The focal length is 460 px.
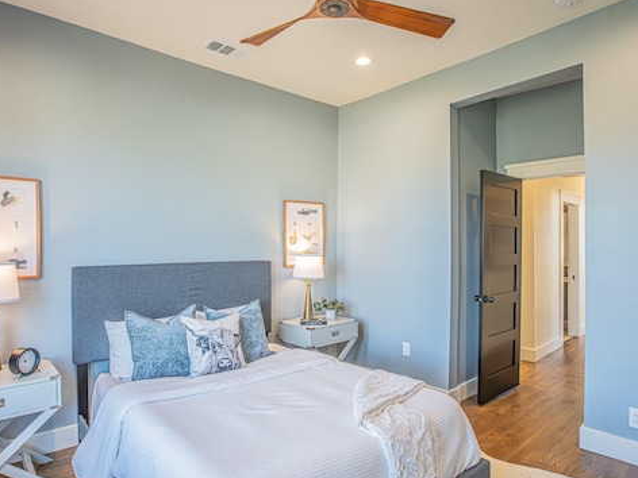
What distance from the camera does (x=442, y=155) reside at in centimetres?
402

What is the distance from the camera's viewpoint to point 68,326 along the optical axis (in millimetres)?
3126

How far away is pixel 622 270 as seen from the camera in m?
2.97

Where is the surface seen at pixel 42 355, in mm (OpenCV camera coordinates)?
(-1852, 784, 3035)

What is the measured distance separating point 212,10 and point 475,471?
10.4 feet

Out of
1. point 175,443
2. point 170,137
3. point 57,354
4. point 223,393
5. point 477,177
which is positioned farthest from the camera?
point 477,177

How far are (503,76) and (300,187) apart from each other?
6.67 ft

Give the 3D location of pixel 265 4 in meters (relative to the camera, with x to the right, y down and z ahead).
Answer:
(-0.34, -1.50, 2.97)

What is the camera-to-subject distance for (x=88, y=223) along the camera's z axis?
10.7ft

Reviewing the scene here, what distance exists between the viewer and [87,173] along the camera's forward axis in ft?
10.7

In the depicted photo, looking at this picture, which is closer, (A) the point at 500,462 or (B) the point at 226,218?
(A) the point at 500,462

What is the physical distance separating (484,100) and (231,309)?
288 centimetres

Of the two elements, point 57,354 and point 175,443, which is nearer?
point 175,443

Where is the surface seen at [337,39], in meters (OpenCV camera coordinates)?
(0.13, -1.48, 3.44)

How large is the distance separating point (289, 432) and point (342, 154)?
11.2ft

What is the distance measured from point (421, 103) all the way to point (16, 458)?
13.4ft

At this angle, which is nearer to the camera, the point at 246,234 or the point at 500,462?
the point at 500,462

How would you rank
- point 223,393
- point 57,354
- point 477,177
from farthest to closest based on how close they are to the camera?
point 477,177, point 57,354, point 223,393

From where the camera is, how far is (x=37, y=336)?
3007 mm

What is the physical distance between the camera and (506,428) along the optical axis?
11.4 feet

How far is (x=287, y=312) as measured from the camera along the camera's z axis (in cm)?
445

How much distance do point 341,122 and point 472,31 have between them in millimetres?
1851

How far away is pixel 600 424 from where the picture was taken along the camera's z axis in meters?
3.06
